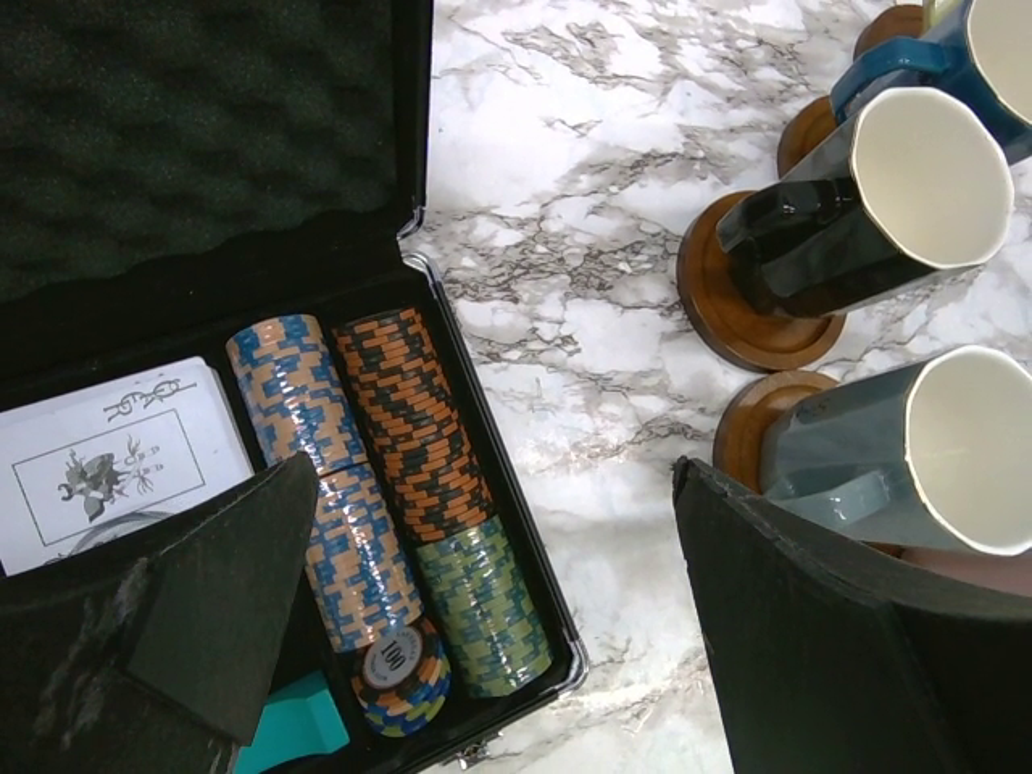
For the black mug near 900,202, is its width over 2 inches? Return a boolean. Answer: True
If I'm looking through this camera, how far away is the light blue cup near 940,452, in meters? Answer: About 0.275 meters
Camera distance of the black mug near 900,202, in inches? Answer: About 10.4 inches
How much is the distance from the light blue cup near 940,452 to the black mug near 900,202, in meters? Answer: About 0.110 meters
